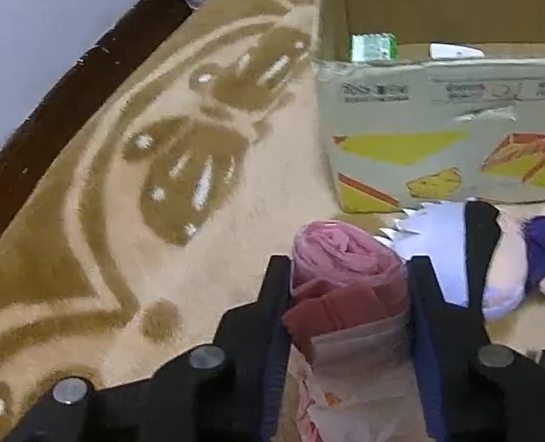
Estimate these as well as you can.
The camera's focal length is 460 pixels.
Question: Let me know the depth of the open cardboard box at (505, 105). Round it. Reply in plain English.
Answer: The camera depth at the open cardboard box at (505, 105) is 17 centimetres.

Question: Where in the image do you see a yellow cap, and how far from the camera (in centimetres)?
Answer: I can't spot any yellow cap.

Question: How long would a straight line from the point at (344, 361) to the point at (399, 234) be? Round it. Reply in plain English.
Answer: Going straight from the point at (344, 361) to the point at (399, 234) covers 11 centimetres.

